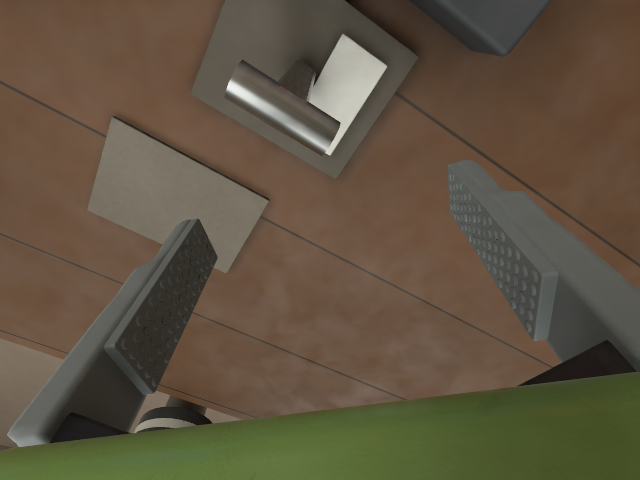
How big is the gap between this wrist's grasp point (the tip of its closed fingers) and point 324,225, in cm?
15.0

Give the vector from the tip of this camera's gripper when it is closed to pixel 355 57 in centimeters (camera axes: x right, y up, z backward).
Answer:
(2.2, 10.6, -7.1)

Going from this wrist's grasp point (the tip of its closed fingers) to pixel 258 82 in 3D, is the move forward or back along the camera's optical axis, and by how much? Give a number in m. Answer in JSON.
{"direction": "back", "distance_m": 0.019}

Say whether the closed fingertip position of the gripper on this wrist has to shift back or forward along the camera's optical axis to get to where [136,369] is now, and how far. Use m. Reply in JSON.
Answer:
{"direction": "back", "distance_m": 0.051}

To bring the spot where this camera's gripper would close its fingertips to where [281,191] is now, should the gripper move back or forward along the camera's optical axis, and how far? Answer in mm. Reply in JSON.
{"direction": "forward", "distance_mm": 134}

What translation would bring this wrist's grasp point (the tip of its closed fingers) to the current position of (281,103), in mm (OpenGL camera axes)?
(-16, 41, 17)

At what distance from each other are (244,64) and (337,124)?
0.135 feet

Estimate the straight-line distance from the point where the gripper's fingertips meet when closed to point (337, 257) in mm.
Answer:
171

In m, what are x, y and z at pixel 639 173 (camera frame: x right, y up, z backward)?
(0.250, 0.052, -0.266)

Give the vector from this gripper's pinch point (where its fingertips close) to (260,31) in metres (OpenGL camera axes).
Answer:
(-0.038, 0.120, -0.068)

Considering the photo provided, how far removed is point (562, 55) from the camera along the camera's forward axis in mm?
224

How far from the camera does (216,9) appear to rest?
0.701 ft

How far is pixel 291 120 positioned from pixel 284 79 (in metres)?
0.03

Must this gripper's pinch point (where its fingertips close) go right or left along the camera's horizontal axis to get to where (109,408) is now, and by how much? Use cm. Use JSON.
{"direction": "left", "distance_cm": 5.6}

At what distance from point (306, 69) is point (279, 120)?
0.09 metres

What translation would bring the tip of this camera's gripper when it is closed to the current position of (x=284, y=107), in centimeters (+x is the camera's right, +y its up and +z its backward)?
(-1.5, 4.0, 1.6)

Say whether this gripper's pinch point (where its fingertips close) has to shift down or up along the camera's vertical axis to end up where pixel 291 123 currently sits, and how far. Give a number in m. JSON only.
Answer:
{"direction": "up", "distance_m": 0.035}

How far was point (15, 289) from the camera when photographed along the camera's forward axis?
34.3 centimetres

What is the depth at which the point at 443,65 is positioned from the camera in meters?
0.23

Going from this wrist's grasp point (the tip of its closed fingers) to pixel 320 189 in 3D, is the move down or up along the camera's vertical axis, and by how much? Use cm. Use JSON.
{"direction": "up", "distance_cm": 3.1}
